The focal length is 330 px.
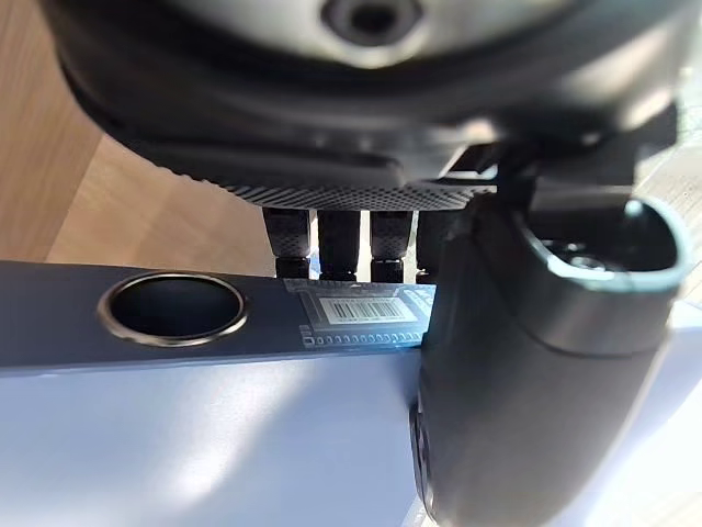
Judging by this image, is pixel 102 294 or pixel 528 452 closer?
pixel 528 452

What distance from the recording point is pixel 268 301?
0.086 meters

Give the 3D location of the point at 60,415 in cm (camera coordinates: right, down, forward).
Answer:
(-6.0, 2.7, 6.4)

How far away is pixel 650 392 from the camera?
0.127 metres

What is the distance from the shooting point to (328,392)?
0.079 m

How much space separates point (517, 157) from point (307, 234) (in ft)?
0.324

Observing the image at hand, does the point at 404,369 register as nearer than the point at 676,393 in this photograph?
Yes

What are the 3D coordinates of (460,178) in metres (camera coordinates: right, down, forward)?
(0.020, -0.021, 0.069)

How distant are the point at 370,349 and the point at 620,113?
6.2 cm

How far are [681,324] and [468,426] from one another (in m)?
0.109

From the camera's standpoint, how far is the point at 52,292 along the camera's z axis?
78 millimetres

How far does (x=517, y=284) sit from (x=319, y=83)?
0.038 meters

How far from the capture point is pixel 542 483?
6.0cm

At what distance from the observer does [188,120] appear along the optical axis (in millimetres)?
48

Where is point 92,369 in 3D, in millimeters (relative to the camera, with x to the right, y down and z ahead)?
(-53, 17, 64)

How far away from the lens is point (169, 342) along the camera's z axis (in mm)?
71

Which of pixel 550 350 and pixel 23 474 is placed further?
pixel 23 474

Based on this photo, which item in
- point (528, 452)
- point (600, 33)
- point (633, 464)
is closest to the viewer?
point (600, 33)

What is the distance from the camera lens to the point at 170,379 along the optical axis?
6.9 centimetres

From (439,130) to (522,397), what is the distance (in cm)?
4.3

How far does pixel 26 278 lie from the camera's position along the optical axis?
0.081m

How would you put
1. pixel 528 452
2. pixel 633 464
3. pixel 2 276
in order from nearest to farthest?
pixel 528 452, pixel 2 276, pixel 633 464

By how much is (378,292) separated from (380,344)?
2.3 centimetres
